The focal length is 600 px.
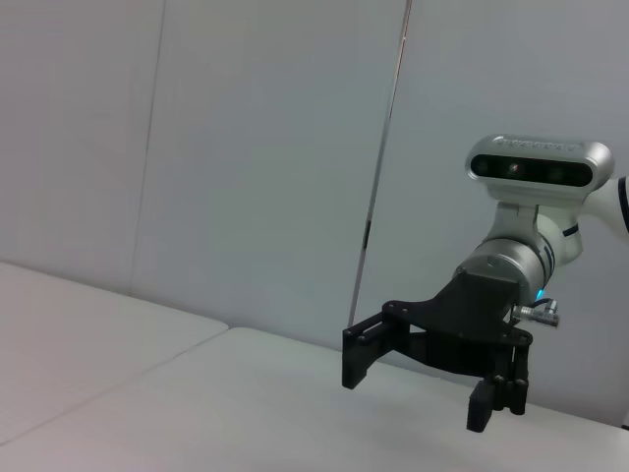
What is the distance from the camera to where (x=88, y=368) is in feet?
2.188

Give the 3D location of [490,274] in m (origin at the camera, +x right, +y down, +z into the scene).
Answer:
(0.132, 0.026, 0.433)

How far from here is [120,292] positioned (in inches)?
38.00

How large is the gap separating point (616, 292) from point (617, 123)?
0.211m

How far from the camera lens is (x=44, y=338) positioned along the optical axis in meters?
0.731

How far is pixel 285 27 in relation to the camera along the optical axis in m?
0.851

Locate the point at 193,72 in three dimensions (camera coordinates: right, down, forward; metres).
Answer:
(-0.171, -0.249, 0.896)

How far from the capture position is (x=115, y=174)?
948 millimetres

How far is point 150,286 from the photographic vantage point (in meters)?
0.951

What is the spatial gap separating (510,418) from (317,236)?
0.347 metres

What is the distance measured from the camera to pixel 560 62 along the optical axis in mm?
759

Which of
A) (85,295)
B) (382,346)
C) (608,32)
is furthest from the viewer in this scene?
(85,295)

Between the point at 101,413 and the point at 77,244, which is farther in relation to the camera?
the point at 77,244

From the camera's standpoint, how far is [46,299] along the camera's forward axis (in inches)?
34.61

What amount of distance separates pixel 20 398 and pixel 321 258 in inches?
17.02

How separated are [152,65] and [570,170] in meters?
0.679

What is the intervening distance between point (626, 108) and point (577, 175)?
399mm

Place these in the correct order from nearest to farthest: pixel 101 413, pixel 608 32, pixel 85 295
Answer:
pixel 101 413, pixel 608 32, pixel 85 295

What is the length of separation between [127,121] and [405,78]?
0.431 m

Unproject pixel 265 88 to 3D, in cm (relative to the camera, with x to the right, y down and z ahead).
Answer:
(-6.1, -21.7, 86.7)

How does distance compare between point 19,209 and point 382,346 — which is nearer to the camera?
point 382,346

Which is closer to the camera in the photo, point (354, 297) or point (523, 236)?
point (523, 236)

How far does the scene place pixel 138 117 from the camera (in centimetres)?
92.8
